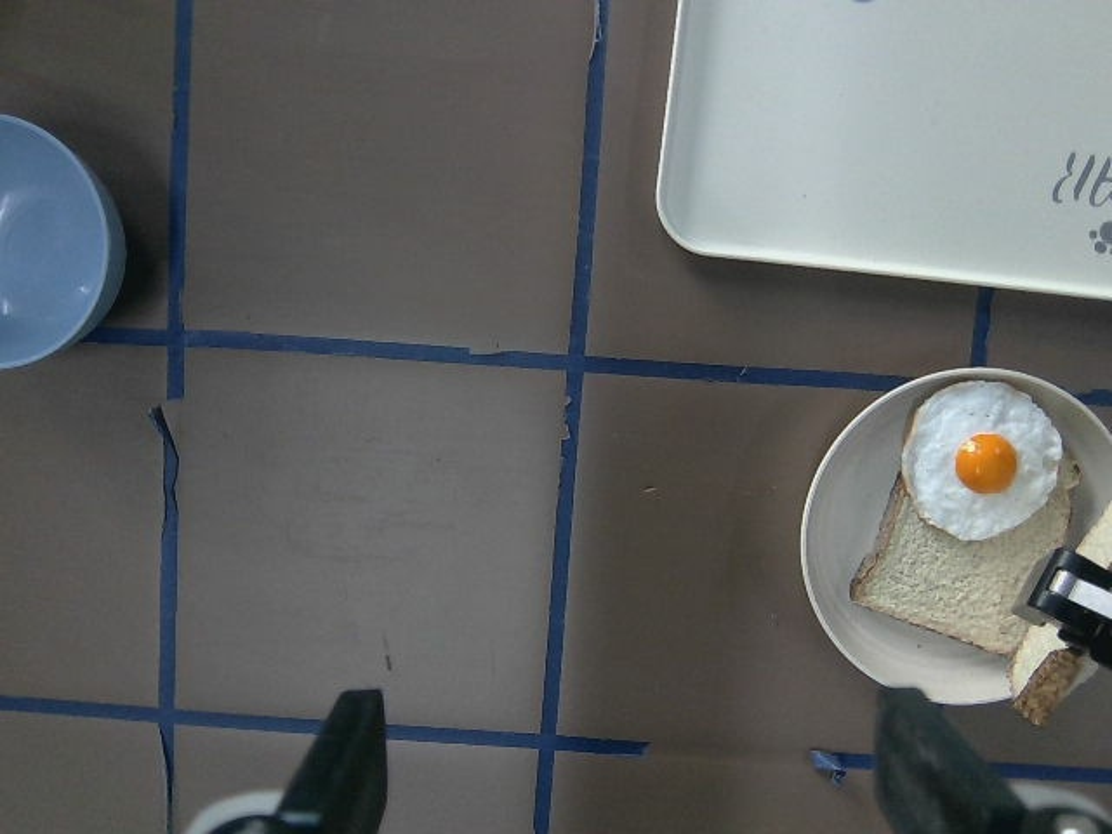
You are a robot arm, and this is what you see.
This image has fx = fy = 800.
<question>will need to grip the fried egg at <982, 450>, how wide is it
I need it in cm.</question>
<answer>8.8 centimeters</answer>
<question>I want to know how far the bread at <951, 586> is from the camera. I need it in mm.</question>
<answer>472 millimeters</answer>
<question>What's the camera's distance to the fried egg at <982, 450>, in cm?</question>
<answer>45.0 centimeters</answer>
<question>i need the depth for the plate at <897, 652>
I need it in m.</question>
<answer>0.486 meters</answer>
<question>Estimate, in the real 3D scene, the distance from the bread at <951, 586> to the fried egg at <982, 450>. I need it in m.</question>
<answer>0.084 meters</answer>
